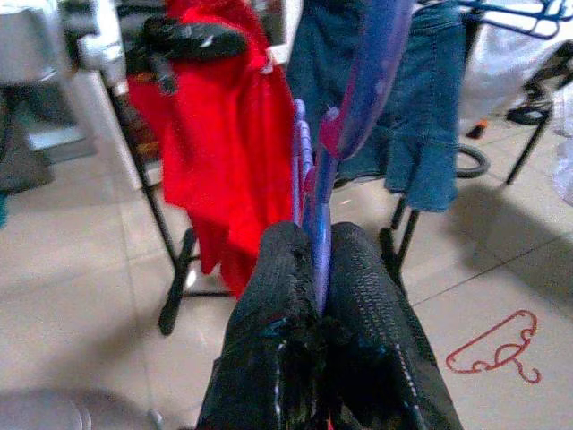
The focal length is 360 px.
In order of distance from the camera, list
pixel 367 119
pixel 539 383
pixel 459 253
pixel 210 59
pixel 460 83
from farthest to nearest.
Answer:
1. pixel 459 253
2. pixel 539 383
3. pixel 460 83
4. pixel 210 59
5. pixel 367 119

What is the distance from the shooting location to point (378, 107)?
0.057 m

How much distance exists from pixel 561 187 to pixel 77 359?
1131 mm

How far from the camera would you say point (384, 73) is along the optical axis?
0.053m

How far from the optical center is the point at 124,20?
257 millimetres

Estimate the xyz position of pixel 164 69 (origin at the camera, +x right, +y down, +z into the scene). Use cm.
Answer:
(-8.7, -10.1, 25.7)

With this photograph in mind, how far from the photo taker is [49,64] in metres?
0.252

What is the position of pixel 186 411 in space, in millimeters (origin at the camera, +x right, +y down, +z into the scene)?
(-221, 446, 799)

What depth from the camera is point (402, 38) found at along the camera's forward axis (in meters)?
0.053

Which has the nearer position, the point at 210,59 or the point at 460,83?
the point at 210,59

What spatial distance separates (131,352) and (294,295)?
3.300 ft

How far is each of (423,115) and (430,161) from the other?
0.262ft

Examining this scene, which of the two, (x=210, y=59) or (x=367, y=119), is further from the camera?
(x=210, y=59)

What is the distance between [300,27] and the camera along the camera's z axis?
71.7 cm

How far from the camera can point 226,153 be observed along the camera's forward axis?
0.330 metres

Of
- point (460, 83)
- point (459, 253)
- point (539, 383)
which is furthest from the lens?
point (459, 253)

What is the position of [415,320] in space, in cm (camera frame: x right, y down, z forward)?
(2.3, 2.0, 6.5)

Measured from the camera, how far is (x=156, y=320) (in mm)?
992

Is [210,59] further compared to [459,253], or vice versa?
[459,253]

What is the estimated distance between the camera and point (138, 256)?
3.910ft

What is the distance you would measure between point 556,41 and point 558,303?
0.702m

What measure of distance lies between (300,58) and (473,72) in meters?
0.330
